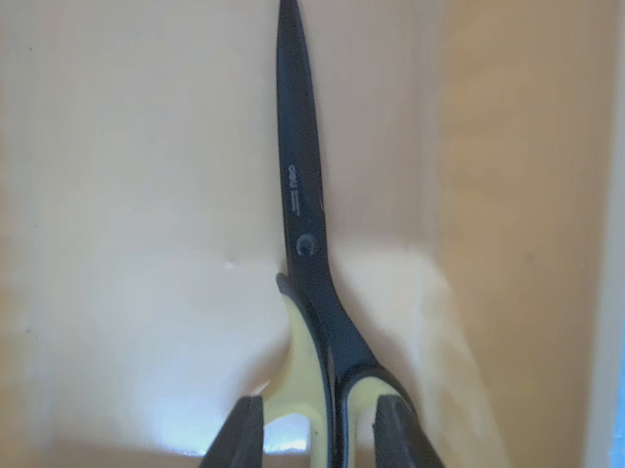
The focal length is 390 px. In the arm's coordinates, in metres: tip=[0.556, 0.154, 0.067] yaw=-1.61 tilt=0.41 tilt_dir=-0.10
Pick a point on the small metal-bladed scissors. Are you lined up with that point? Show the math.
Small metal-bladed scissors: at (329, 383)
Spot straight below the gripper: (320, 347)
Error right in the picture ≈ 0.003 m
Error up in the picture ≈ -0.012 m
Picture right, in the arm's axes = (cos(yaw), sin(yaw)) = (cos(-1.61), sin(-1.61)) = (-0.039, -0.999)
Picture up, in the arm's axes = (-sin(yaw), cos(yaw)) = (0.999, -0.039)
Move = error right × picture right + error up × picture up = 0.003 × (-0.039, -0.999) + (-0.012) × (0.999, -0.039) = (-0.012, -0.003) m
Goal = tip + move = (0.556, 0.154) + (-0.012, -0.003) = (0.544, 0.151) m
Distance to move = √((-0.012)² + (-0.003)²) = 0.012 m
Lined up (within 0.02 m)? 0.012 < 0.02, so yes
